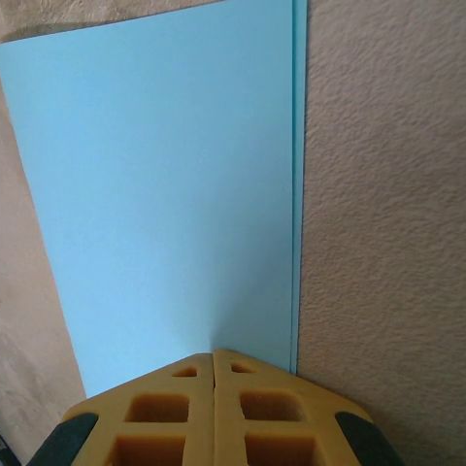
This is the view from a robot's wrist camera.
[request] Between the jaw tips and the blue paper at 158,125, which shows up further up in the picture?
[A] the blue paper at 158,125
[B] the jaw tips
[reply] A
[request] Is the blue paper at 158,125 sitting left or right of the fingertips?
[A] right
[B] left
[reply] B
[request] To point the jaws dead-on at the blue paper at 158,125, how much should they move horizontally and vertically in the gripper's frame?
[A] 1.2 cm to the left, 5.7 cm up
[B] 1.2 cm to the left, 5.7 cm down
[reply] A
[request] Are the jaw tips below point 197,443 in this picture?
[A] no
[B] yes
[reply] A
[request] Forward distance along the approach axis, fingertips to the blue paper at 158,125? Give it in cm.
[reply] 0.9 cm
